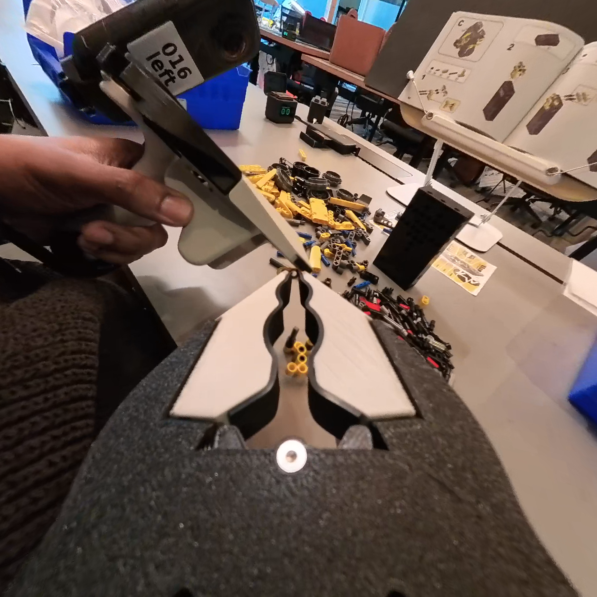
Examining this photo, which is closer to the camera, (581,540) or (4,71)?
(581,540)

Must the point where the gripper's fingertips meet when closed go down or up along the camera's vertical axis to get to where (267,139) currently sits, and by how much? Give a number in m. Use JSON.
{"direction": "up", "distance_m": 0.331}

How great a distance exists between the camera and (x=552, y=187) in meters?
0.35

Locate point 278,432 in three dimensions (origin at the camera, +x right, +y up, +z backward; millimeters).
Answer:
(-14, -90, -168)

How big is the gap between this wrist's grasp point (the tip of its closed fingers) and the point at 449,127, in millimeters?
415

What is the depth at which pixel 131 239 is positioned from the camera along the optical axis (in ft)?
0.51

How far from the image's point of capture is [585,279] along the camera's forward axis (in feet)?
1.58

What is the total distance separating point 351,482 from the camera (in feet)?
0.16

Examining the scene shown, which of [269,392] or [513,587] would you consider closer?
[513,587]

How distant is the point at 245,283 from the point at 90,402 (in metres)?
0.17

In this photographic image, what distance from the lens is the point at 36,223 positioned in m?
0.15

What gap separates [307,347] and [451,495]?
16.2cm

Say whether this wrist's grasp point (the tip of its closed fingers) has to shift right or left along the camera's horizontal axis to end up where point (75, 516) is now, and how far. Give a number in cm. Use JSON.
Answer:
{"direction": "left", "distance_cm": 4.2}

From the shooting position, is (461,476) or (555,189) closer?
(461,476)

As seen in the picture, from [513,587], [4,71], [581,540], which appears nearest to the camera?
[513,587]

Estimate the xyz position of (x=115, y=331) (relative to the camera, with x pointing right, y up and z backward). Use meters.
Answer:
(-0.123, -0.022, -0.169)

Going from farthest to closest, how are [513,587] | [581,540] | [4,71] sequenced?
[4,71], [581,540], [513,587]

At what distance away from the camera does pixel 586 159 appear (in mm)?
323

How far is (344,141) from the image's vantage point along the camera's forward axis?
61.8 cm

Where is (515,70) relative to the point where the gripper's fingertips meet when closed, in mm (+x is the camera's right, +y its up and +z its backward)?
(296, 297, -190)

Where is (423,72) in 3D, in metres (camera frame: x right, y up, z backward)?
(0.205, 0.370, -0.410)

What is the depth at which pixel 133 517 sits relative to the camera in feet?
0.14

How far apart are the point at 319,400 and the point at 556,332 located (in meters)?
0.43

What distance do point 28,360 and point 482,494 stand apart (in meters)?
0.14

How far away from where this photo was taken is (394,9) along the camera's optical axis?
4652 millimetres

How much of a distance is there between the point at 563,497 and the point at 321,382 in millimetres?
257

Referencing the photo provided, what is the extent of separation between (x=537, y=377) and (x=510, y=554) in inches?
12.71
